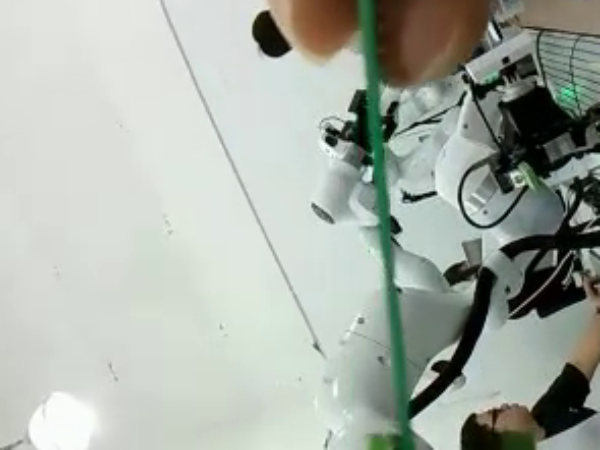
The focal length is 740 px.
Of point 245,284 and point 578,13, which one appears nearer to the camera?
point 578,13

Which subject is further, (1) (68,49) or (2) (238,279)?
(2) (238,279)

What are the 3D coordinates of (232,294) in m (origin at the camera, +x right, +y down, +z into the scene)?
(-0.525, 0.527, 5.653)

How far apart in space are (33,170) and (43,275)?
0.834m

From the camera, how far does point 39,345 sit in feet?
18.775

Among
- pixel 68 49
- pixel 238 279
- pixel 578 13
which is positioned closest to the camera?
pixel 578 13

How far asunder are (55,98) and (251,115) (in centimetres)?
147.0

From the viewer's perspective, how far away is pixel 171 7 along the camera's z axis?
5066 millimetres

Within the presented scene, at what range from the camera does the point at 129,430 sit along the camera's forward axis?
5.951 metres

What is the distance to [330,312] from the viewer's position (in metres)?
5.724

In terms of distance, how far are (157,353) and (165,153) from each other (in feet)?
5.241

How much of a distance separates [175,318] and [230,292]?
0.495 m

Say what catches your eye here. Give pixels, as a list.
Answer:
- PCB (383, 218)

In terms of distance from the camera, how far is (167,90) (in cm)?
522.3

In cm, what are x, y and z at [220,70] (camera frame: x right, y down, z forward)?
(-58.7, -110.7, 520.1)

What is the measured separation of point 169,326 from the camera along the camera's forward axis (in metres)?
5.719

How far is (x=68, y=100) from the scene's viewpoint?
17.125 feet

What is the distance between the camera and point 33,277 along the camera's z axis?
5.578 meters
